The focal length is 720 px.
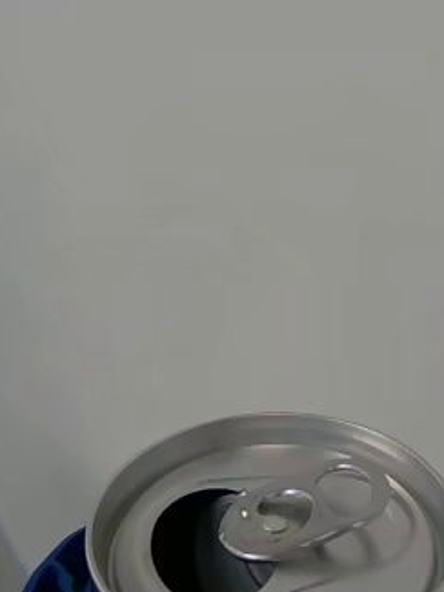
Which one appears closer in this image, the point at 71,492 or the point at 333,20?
the point at 333,20

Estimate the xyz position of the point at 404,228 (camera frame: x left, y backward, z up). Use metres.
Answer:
(-0.103, -0.397, 0.038)

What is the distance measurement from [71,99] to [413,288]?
0.374m

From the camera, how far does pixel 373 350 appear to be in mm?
449

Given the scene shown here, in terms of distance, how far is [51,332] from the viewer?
2.808ft

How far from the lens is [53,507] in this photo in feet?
3.603

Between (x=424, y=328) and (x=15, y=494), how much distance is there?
100.2 centimetres

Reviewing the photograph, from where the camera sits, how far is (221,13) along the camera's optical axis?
45.5 cm

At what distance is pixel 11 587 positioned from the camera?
152.6 centimetres

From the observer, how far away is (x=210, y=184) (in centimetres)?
52.3

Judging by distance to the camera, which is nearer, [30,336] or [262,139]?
[262,139]

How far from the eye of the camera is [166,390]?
26.92 inches

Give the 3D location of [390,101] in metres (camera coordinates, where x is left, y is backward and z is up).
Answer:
(-0.090, -0.376, 0.104)

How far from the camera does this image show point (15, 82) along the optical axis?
27.96 inches

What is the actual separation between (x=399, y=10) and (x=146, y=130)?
0.258 meters

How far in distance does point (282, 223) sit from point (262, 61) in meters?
0.104

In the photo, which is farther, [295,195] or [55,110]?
[55,110]
